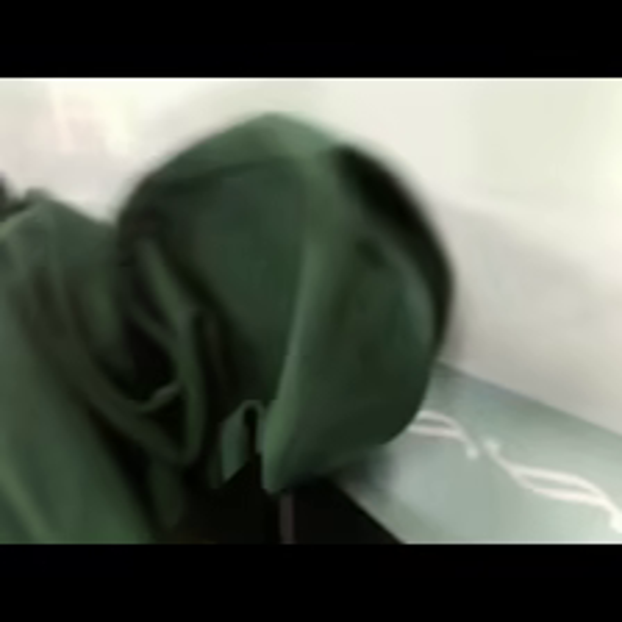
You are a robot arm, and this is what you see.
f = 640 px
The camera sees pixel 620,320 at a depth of 11 cm.
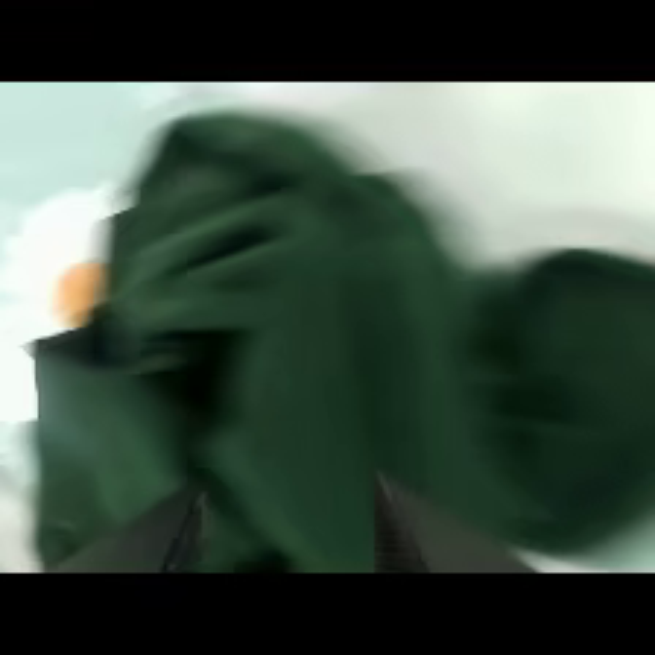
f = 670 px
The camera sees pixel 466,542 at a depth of 15 cm.
